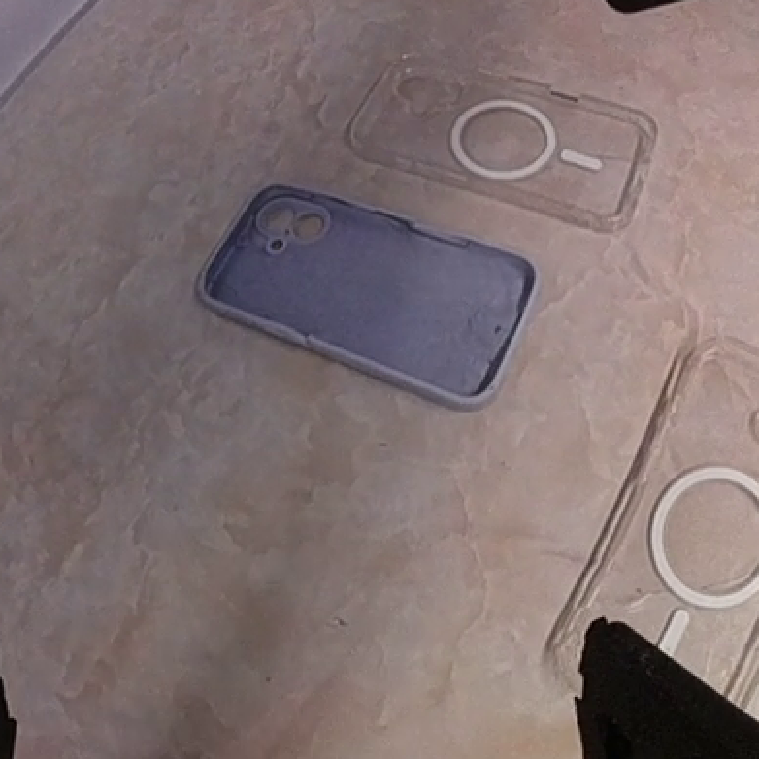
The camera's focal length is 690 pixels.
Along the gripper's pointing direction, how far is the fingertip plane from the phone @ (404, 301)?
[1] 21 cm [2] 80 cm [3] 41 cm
1
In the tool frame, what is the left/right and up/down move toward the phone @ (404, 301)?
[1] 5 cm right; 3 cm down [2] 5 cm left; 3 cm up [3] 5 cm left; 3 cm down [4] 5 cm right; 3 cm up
1
